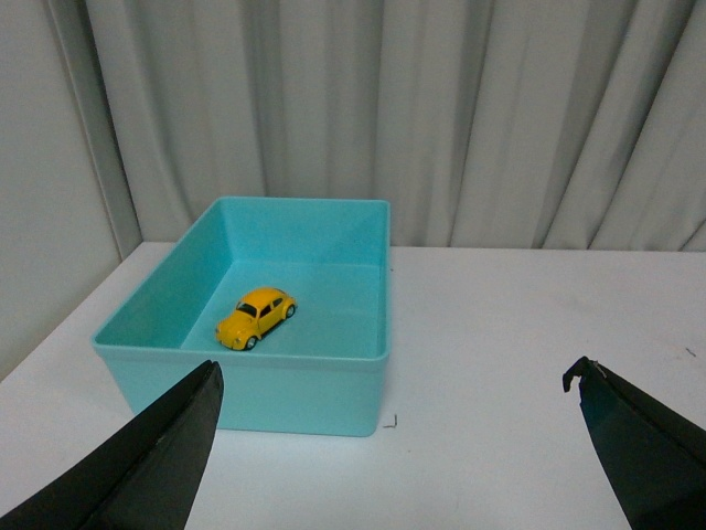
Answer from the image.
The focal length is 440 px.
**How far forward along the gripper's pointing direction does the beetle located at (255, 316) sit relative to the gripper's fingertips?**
12.0 in

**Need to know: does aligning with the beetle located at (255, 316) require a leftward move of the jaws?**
yes

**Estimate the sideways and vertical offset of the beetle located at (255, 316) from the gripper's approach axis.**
left 4.4 in; down 8.1 in

